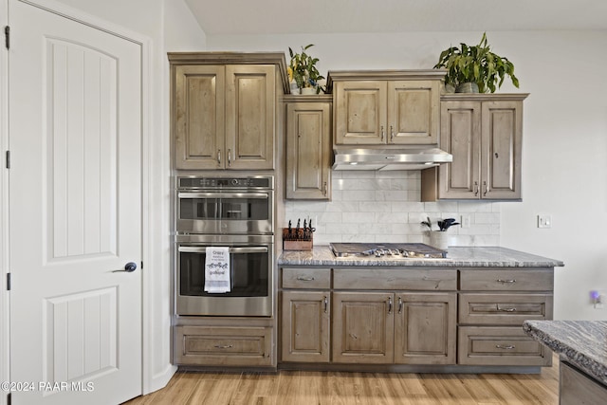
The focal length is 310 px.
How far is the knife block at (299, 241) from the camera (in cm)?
280.7
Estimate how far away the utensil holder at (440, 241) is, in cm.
284.4
